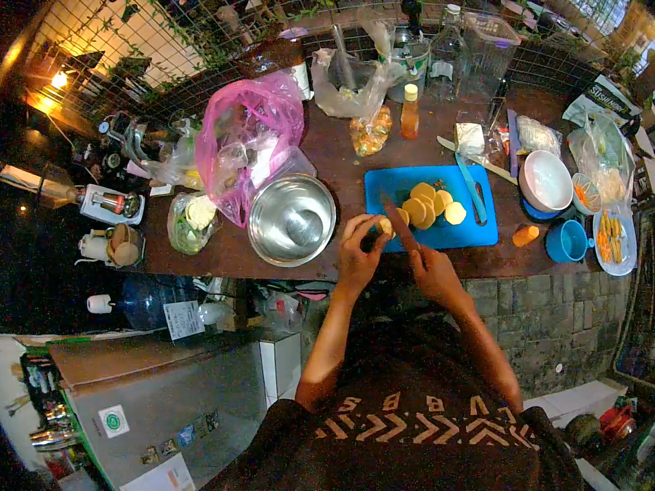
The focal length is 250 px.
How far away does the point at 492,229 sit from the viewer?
1.560 feet

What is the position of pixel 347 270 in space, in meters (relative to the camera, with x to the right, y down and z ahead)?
(0.036, 0.045, 0.461)

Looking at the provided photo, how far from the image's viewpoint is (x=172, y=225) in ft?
2.08

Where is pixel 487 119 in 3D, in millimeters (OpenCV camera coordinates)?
(414, -342, 506)

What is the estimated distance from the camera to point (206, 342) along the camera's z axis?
988mm

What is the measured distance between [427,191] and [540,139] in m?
0.37

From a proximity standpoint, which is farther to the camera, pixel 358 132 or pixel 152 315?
pixel 152 315

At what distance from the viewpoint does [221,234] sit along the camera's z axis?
3.592 feet

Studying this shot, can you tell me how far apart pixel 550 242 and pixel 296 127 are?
26.55 inches

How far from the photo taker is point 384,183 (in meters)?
0.55

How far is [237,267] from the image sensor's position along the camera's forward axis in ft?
3.62

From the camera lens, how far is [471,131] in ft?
1.54

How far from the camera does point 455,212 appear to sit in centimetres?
48.7

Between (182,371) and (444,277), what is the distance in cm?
98.2

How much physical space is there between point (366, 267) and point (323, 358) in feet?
0.60

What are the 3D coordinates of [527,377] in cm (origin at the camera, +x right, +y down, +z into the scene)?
(135.4, 90.5, 113.7)

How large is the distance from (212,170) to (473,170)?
2.042 feet

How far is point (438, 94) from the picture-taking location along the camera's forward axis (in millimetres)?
528

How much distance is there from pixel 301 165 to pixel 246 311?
2.732 ft
